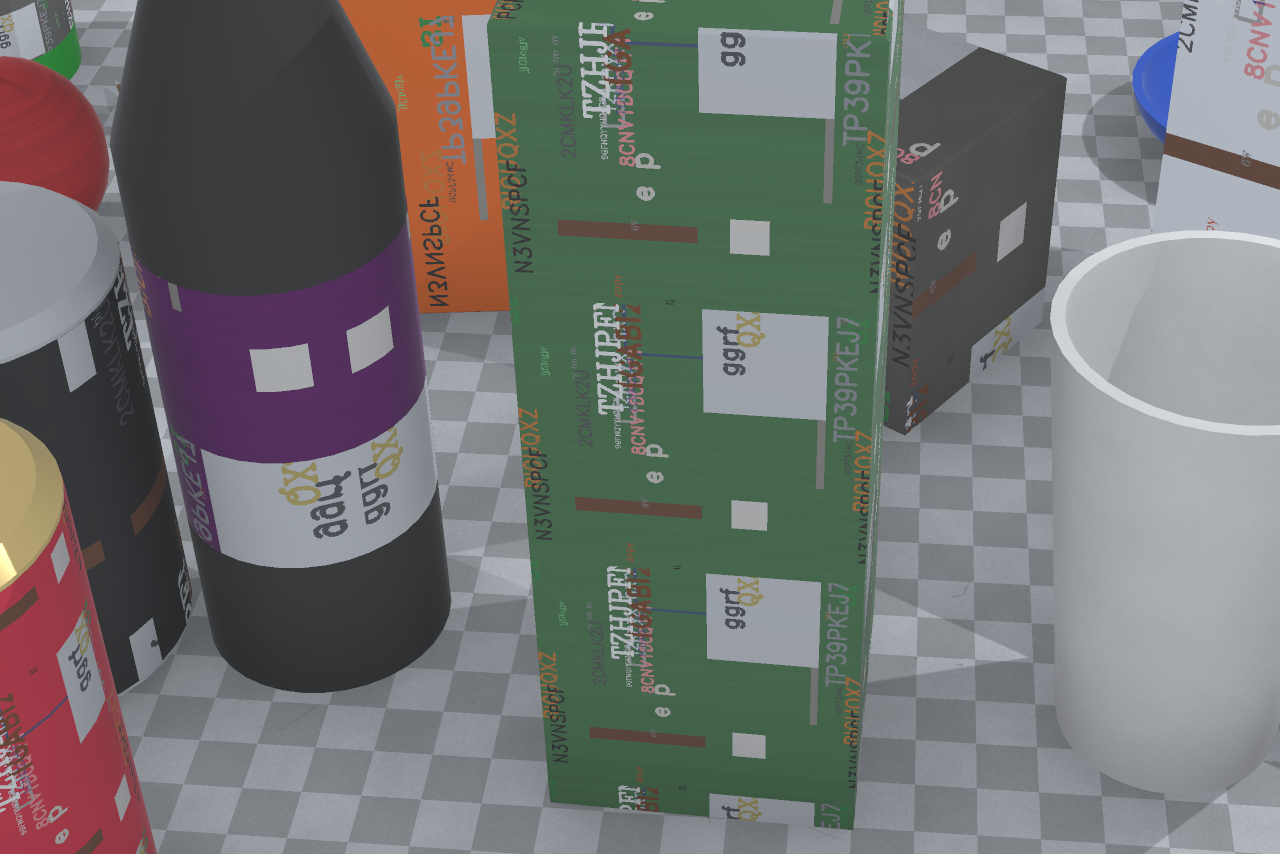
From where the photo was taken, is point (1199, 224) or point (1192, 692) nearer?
point (1192, 692)

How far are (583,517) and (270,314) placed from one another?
0.079 meters

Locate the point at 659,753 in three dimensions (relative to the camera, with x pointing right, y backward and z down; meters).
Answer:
(0.004, -0.471, 0.071)

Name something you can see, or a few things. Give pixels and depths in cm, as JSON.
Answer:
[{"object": "box", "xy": [700, 387], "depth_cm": 40.8}]

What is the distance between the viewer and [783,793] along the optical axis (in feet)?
1.552

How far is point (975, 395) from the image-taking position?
0.601 m

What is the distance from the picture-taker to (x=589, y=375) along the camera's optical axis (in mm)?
410

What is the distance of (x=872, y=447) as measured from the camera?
1.384ft

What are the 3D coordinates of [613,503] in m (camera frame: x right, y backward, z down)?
(-0.005, -0.429, 0.015)

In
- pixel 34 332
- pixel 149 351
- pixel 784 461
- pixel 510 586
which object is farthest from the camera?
pixel 149 351

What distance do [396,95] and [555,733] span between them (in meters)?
0.206

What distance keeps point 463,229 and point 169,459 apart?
0.349 ft

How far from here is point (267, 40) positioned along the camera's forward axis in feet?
1.391

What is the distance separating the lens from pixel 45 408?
0.459m

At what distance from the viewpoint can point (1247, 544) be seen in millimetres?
428

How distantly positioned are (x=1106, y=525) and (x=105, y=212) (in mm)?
375

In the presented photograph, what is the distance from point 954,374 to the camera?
595 millimetres

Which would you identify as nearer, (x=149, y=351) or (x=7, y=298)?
(x=7, y=298)
